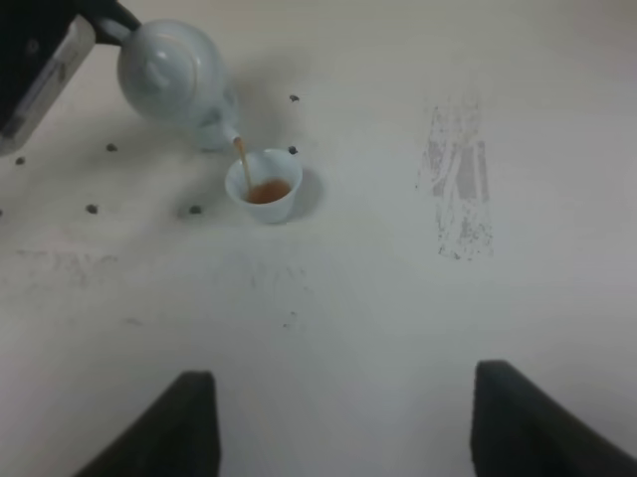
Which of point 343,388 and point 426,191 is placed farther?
point 426,191

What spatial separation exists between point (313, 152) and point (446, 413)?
0.822ft

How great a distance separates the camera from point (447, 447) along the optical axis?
0.363 meters

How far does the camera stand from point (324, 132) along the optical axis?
0.538m

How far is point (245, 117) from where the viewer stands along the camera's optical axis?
1.827 ft

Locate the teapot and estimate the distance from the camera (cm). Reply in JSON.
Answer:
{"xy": [171, 75], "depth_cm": 40.6}

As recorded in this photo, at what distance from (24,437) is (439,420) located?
0.260 metres

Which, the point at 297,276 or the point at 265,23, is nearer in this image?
the point at 297,276

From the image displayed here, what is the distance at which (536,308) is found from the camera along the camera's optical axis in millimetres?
417

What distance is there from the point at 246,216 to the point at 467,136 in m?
0.202

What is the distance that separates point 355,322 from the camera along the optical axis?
1.374 feet

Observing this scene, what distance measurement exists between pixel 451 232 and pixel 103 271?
26.5 cm

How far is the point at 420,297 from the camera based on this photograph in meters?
0.428

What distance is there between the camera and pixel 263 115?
55.7 centimetres

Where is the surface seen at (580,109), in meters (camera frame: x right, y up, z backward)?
(0.226, 0.113, -0.533)

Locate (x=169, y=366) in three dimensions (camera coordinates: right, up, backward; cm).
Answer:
(-10.1, -8.5, -40.9)

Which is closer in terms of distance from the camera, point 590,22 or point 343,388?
point 343,388

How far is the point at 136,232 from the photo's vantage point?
0.482 metres
